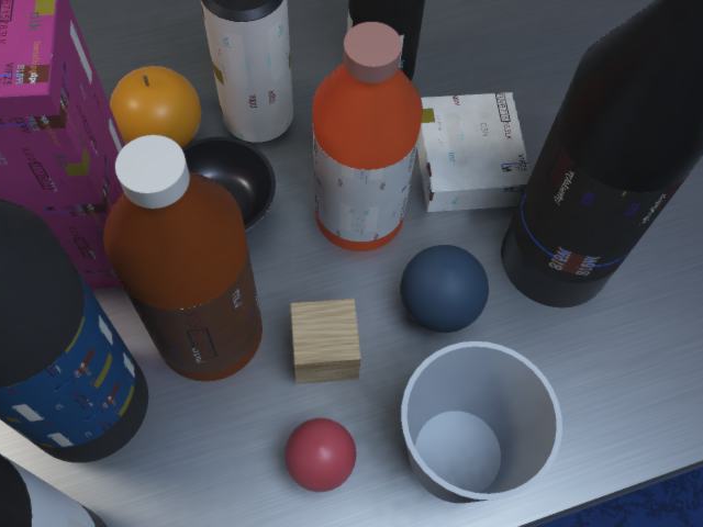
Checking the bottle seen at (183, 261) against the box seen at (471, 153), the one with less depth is the bottle.
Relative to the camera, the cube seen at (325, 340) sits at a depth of 48.2cm.
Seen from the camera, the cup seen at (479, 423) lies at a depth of 50.0cm.
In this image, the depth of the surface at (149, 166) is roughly 34.6cm.
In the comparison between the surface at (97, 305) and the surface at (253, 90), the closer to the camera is the surface at (97, 305).
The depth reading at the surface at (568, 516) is 108.3cm.
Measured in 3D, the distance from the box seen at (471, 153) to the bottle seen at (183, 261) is 25.6cm.
